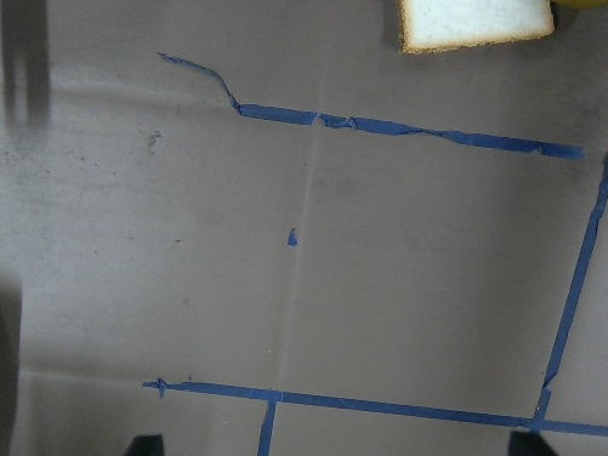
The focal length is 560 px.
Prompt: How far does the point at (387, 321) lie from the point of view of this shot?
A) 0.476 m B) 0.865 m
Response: A) 0.476 m

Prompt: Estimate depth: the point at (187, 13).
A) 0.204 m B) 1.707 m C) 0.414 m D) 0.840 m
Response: C) 0.414 m

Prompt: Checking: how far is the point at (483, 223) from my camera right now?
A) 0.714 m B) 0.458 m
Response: B) 0.458 m

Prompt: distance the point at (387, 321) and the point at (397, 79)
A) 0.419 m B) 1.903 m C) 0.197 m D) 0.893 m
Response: C) 0.197 m

